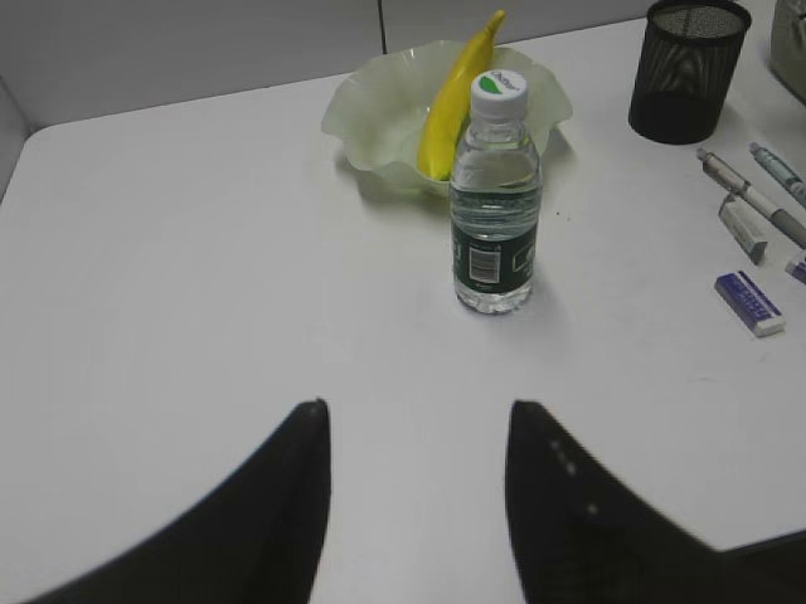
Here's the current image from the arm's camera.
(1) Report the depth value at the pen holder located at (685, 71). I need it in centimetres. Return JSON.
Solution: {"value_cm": 52}
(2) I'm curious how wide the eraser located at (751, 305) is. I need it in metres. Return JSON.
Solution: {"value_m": 0.02}
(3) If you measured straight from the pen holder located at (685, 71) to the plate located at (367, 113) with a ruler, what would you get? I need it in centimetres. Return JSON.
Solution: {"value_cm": 28}
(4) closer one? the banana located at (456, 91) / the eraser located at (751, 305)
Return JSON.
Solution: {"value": "eraser"}
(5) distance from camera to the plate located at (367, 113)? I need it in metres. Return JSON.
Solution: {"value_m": 0.59}
